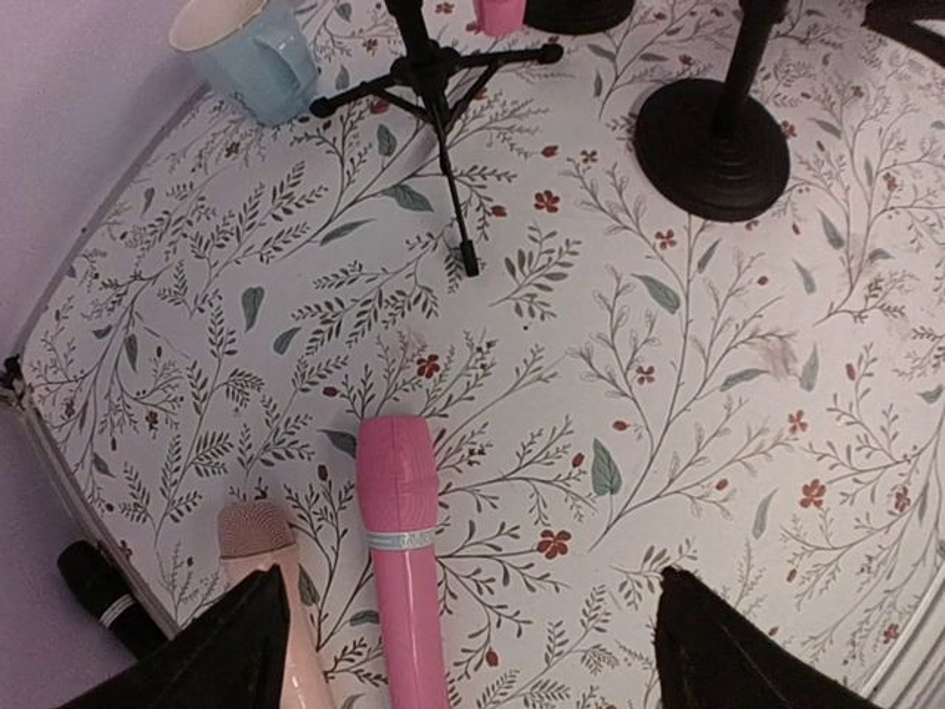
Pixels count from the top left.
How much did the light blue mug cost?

The photo can't tell us.

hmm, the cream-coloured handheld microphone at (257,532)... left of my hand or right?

left

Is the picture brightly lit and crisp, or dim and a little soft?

It is rather dim and a little soft.

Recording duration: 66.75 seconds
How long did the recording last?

66.75 seconds

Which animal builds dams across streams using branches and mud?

The beaver builds dams from branches and mud.

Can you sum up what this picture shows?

A gripper camera looks down on a surface with a leaf-and-flower pattern, where there are handheld microphones, a light blue mug and some black stands.

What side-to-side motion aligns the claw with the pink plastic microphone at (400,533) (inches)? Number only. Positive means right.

-1.4

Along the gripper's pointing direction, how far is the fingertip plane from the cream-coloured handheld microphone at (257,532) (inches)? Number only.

4.8

